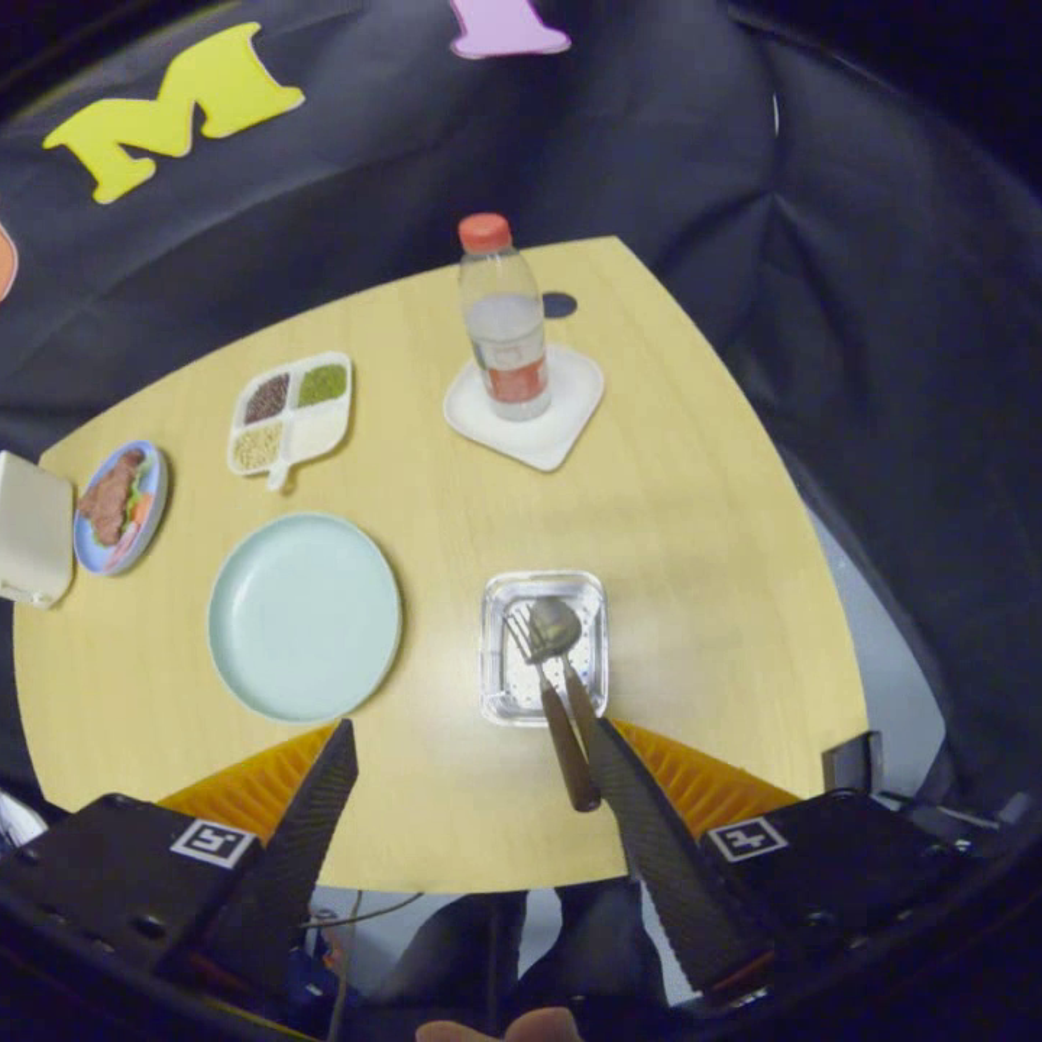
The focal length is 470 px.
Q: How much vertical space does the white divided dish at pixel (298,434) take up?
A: 1.8 cm
